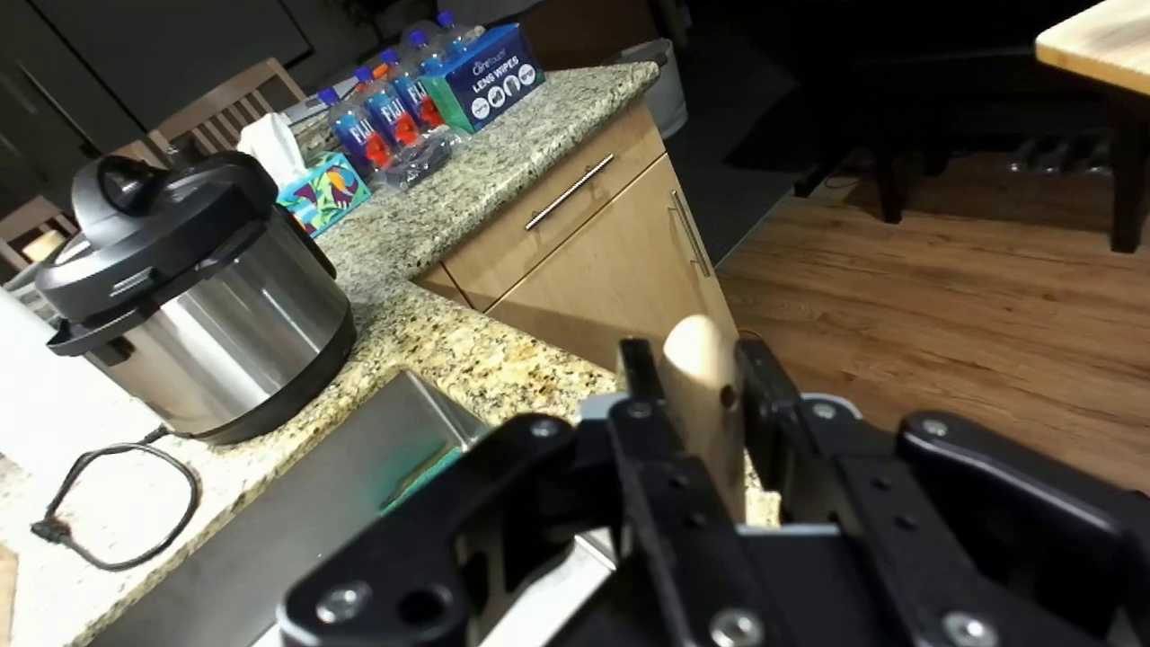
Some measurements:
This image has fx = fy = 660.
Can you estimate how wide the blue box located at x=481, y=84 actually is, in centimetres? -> 11.6 centimetres.
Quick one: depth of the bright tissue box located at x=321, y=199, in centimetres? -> 113.9 centimetres.
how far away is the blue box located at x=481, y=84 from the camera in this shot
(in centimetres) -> 117.6 centimetres.
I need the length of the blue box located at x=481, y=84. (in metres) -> 0.199 metres.
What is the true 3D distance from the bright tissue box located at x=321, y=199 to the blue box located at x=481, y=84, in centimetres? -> 34.6 centimetres.
